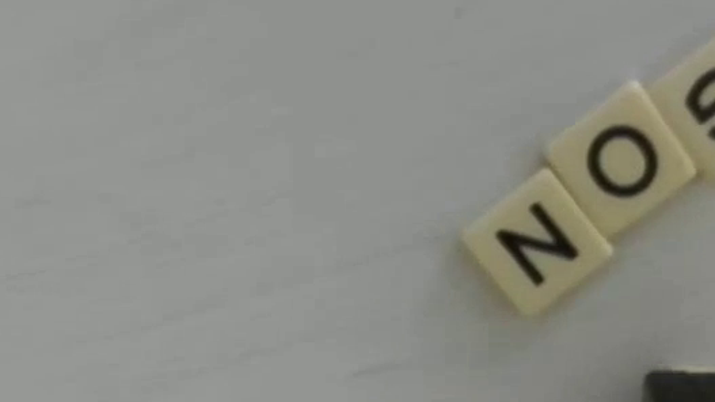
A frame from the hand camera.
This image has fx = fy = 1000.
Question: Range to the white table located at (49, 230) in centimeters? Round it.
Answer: ~18 centimeters

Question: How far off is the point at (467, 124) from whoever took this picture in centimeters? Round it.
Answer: ~16 centimeters

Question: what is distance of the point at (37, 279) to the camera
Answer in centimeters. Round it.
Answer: ~18 centimeters

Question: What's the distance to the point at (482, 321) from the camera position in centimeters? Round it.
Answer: ~17 centimeters

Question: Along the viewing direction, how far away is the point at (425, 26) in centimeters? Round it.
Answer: ~16 centimeters

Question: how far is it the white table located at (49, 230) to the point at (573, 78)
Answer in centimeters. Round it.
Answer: ~9 centimeters

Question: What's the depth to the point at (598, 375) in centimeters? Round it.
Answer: ~17 centimeters

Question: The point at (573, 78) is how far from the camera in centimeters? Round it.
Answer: ~16 centimeters

